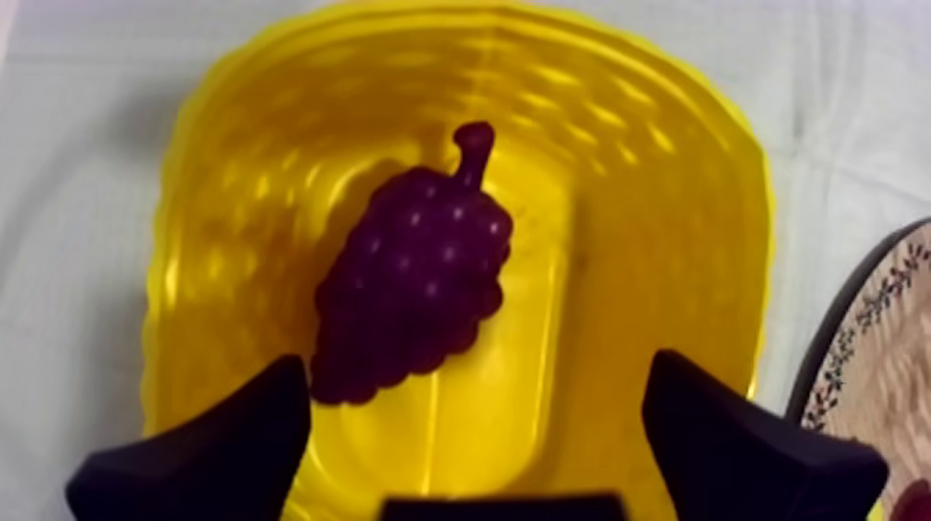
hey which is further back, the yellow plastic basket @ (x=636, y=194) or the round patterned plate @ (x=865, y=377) The round patterned plate.
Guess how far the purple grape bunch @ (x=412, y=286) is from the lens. 202 mm.
